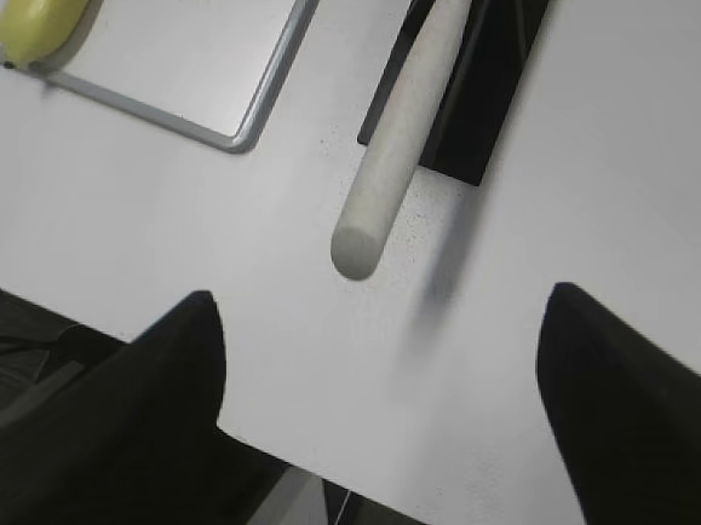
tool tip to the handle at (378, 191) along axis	9 cm
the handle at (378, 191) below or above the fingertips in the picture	above
